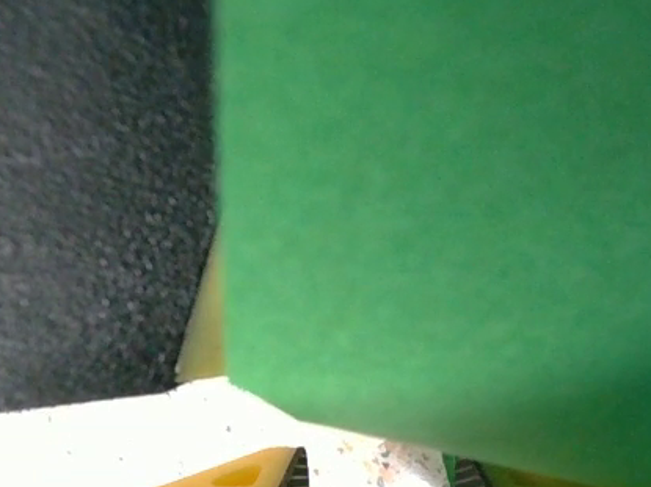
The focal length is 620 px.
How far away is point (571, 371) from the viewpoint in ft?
0.20

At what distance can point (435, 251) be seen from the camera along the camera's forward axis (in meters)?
0.05

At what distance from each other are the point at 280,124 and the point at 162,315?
16mm

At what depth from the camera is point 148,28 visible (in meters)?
0.04

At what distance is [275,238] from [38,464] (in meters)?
0.17

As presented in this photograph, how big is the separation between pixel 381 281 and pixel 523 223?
0.01 m

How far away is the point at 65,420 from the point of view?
6.83 inches

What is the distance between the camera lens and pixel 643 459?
6.1 centimetres

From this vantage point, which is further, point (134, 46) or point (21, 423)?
point (21, 423)

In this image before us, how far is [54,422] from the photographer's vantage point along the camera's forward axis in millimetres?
177

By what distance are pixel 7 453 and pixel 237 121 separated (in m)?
0.19

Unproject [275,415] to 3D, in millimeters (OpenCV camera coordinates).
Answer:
(-10, 34, 121)

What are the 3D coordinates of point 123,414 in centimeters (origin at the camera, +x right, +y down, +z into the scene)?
(-5.0, 4.2, 15.5)

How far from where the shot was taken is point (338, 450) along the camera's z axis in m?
0.11

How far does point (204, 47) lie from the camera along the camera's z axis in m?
0.04

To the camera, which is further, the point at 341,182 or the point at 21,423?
the point at 21,423

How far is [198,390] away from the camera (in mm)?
137

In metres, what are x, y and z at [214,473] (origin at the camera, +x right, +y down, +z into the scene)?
(-0.014, 0.030, 0.080)

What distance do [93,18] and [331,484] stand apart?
0.311 feet

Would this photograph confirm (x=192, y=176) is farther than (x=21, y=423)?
No
